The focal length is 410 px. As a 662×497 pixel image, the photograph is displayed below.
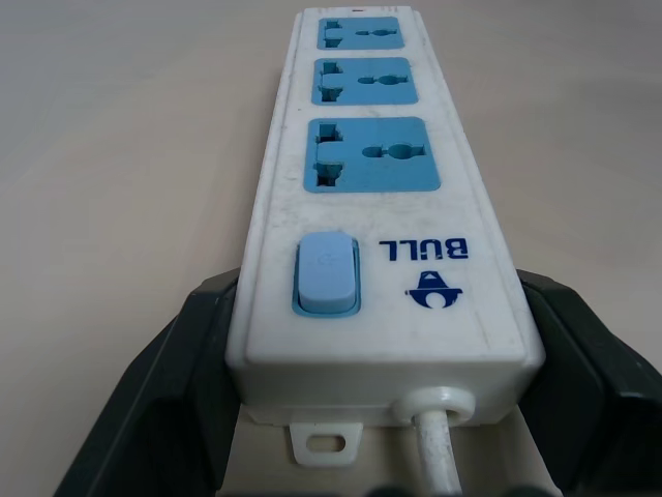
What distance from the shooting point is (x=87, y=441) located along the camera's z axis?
0.057 m

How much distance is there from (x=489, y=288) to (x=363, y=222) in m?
0.028

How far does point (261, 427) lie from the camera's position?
8.9 cm

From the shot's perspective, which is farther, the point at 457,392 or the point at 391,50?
the point at 391,50

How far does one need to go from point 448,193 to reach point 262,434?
6.8 centimetres

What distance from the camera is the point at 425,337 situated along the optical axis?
0.069 meters

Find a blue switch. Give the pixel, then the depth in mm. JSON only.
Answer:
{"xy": [328, 273], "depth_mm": 74}

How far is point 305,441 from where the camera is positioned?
8.5 centimetres

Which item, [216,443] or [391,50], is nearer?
[216,443]

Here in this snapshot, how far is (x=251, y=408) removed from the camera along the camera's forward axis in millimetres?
80

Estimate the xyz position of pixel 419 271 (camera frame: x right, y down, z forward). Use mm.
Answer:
(17, 4, 77)

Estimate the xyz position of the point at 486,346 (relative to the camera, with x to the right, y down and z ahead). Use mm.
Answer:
(26, 16, 68)

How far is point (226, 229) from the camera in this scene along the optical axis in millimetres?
133

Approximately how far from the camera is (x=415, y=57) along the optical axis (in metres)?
0.139

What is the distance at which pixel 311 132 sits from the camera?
109mm

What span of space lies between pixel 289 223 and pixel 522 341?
1.96 inches

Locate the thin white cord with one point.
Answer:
(437,436)

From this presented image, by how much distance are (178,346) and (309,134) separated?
6.6 cm
